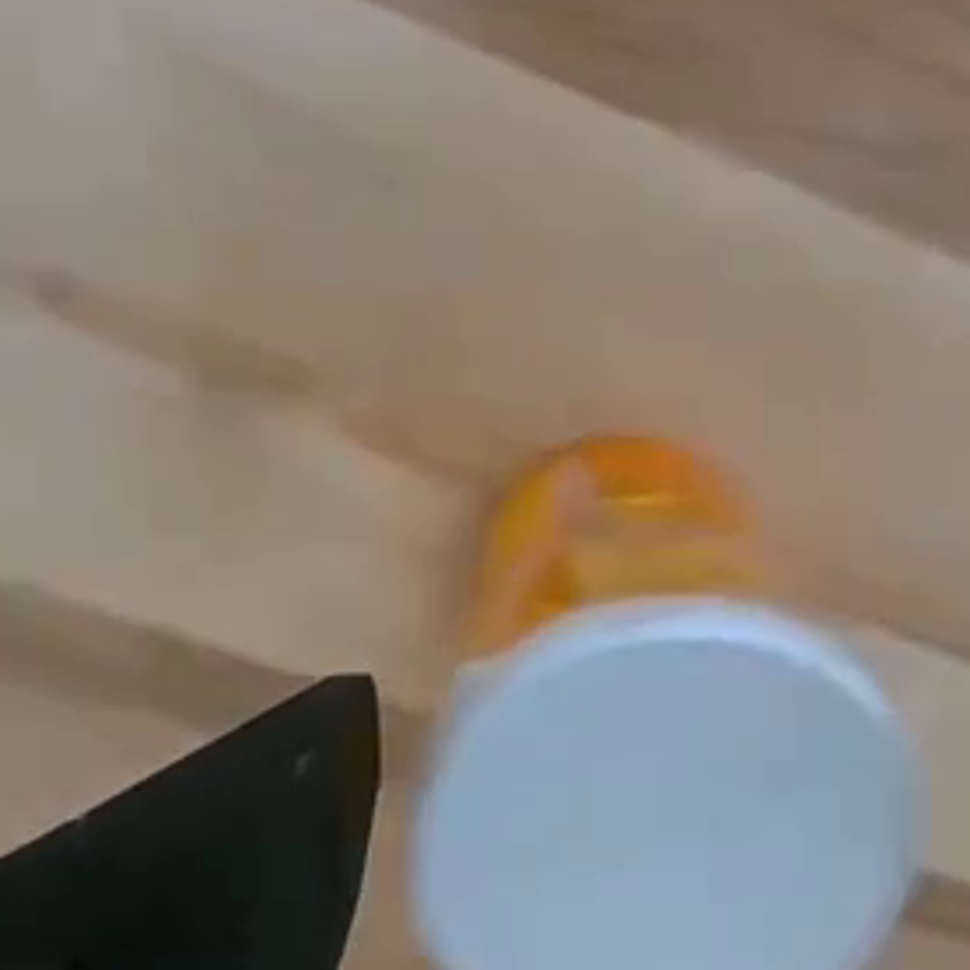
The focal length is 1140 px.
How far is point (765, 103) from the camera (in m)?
0.138
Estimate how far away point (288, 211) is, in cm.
13.9
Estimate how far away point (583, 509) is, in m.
0.144
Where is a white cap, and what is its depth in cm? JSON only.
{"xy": [670, 821], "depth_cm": 10.0}
